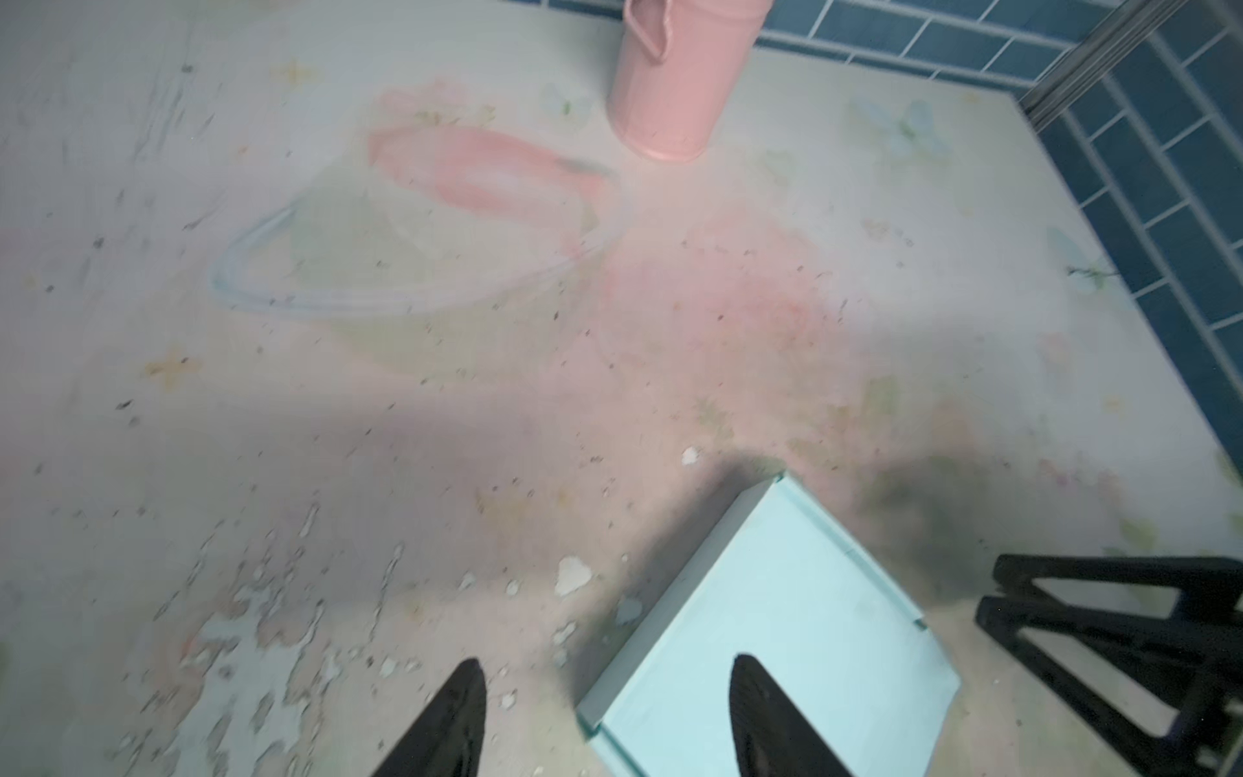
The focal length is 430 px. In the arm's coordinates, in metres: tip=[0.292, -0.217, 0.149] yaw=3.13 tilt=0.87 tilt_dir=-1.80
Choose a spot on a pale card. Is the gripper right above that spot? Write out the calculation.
Pale card: pixel (774, 639)
Spot straight below the gripper: (529, 640)
Error right in the picture: about 0.111 m
Error up in the picture: about 0.000 m
Picture right, in the arm's axes = (cos(yaw), sin(yaw)) = (cos(3.13), sin(3.13)) = (-1.000, 0.012)
Picture up, in the arm's axes = (-sin(yaw), cos(yaw)) = (-0.012, -1.000)
Move = error right * picture right + error up * picture up = 0.111 * (-1.000, 0.012) + 0.000 * (-0.012, -1.000) = (-0.111, 0.001) m
Goal = tip + move = (0.292, -0.217) + (-0.111, 0.001) = (0.181, -0.216) m
Length of the move = sqrt((-0.111)^2 + 0.001^2) = 0.111 m
Lined up (within 0.02 m)? 0.111 >= 0.02, so no
